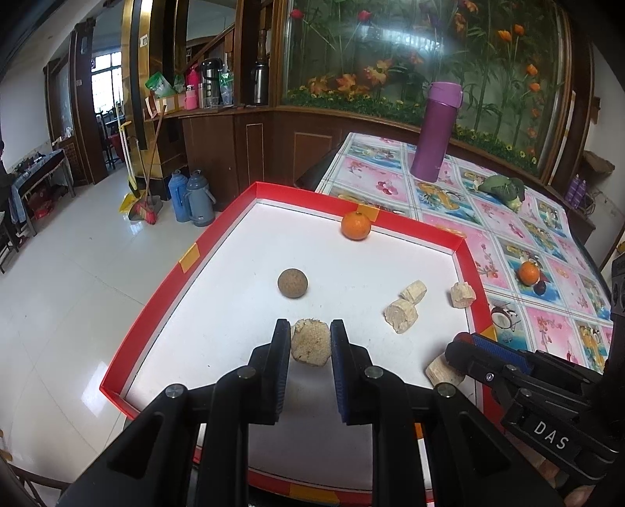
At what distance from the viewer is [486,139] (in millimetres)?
1012

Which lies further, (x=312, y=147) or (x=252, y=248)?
(x=312, y=147)

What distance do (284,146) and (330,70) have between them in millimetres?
565

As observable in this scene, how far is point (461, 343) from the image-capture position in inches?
4.88

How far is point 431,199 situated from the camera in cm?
38.4

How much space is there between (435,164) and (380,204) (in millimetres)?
208

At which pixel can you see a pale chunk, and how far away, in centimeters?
[311, 342], 14.7 centimeters

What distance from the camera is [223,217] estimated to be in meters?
0.222

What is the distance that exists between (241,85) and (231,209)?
1.438 m

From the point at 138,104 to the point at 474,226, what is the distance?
2.193 metres

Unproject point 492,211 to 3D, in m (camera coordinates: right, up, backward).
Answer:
(0.387, 0.113, -0.395)

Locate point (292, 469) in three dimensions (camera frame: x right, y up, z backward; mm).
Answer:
(-10, -120, -103)

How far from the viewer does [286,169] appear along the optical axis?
4.864ft

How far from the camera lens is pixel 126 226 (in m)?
1.521

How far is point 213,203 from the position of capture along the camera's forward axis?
1.499 metres

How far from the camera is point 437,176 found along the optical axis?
445 millimetres

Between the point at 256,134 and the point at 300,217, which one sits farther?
the point at 256,134

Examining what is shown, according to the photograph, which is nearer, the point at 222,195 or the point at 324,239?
the point at 324,239
